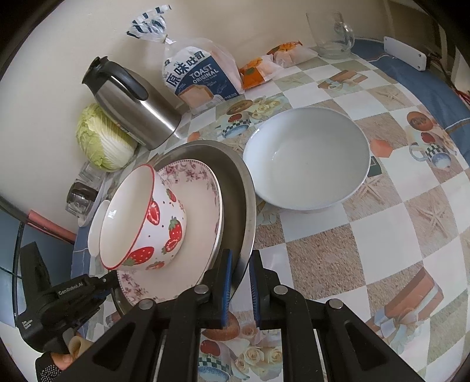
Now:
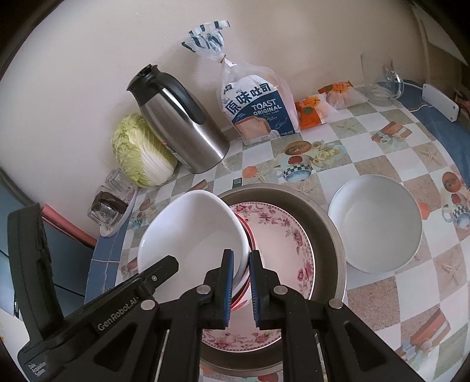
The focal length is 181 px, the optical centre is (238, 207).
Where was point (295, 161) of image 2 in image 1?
[234, 118]
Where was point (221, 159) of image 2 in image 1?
[172, 131]
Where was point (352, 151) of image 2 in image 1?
[294, 100]
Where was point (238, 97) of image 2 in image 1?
[176, 70]
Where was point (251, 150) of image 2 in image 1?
[198, 118]
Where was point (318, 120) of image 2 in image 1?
[261, 78]
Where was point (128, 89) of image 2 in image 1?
[82, 82]
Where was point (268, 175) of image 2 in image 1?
[208, 136]
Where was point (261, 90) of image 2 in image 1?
[196, 58]
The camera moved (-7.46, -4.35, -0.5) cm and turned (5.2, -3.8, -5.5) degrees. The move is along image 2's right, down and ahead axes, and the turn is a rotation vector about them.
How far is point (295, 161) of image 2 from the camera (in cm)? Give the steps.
Match in image 1: (234, 118)
Lens distortion: too large to triangulate
Depth by eye ≈ 30.6 cm
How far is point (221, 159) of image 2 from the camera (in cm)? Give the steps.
Match in image 1: (172, 131)
Lens distortion: too large to triangulate
Depth by eye ≈ 41.4 cm
